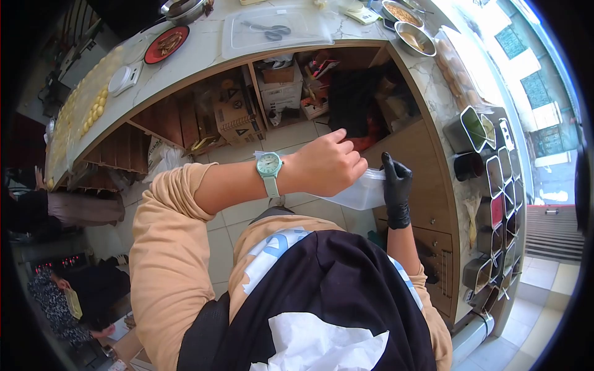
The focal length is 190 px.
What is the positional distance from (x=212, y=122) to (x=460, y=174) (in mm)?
1130

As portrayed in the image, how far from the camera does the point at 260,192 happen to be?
243 millimetres

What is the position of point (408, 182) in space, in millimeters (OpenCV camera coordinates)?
(201, -13, 304)

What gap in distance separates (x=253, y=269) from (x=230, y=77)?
1.015m

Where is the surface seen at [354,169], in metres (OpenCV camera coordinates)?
(0.079, -0.027, 0.255)

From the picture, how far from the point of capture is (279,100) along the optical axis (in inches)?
41.82

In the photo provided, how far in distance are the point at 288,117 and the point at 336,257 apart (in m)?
1.172

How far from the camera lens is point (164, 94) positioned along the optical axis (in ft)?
1.661

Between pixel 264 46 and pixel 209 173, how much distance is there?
49.2cm

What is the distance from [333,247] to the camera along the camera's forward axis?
0.781ft

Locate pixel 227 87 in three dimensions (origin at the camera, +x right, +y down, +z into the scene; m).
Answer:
(-0.366, -0.531, 0.848)

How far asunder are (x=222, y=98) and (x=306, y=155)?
0.873m

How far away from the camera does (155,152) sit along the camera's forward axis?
3.136ft

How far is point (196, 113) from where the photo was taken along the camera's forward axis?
3.156 feet

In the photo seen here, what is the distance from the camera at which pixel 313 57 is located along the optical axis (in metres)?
0.980

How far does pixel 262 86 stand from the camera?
0.914 m

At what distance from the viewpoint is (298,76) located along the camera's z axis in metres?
0.900

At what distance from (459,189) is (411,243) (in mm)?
409
